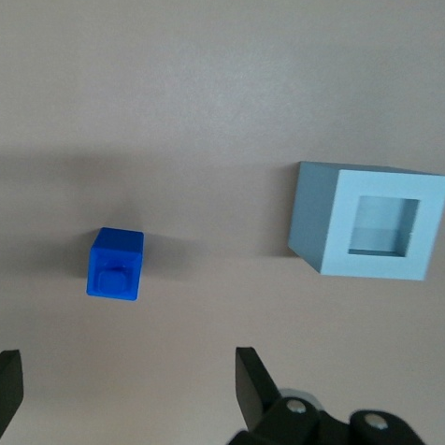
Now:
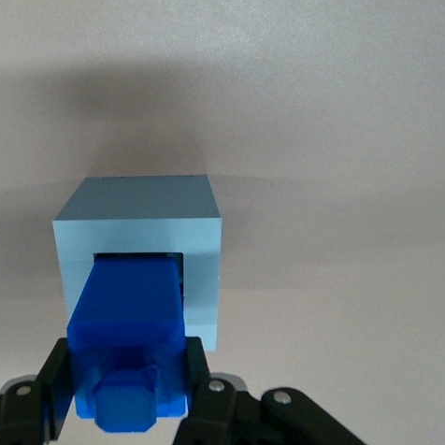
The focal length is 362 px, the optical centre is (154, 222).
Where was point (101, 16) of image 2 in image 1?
[339, 52]
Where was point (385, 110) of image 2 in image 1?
out of view
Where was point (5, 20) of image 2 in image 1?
[275, 46]
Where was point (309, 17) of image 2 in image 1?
out of view
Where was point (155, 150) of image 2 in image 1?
[354, 146]
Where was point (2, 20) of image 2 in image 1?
[273, 46]
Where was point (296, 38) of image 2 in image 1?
out of view
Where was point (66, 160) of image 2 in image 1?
[290, 147]
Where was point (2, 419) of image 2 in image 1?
on the gripper
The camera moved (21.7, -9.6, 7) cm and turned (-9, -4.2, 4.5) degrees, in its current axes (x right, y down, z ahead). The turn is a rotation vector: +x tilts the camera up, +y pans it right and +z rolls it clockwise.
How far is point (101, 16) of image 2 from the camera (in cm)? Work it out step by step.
Match in image 1: (339, 52)
Lens distortion: small
Corrected for the turn = (339, 52) rotated by (9, 4.2, -4.5) degrees = (376, -51)
Disparity in x = 376 - 101 = 275 px
Pixels from centre = 376 - 154 = 222 px
Depth = (focal length * move right - pixels from centre * move ahead) / disparity = (362 * 21.7 - 222 * 7) / 275 = (7855.4 - 1554) / 275 = 6301.4 / 275 = 22.9 cm
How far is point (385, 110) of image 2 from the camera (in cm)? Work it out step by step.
Match in image 1: out of view, so can't triangulate
Depth ≈ 24.0 cm
